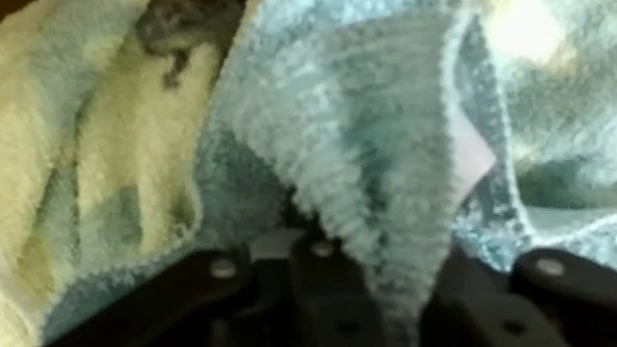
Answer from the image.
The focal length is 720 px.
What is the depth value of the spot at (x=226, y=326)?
approximately 0.118 metres
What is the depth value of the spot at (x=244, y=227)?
approximately 0.147 metres
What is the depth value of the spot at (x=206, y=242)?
approximately 0.143 metres
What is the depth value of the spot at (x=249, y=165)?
approximately 0.146 metres
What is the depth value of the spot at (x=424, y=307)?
approximately 0.121 metres
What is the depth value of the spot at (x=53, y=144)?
approximately 0.164 metres
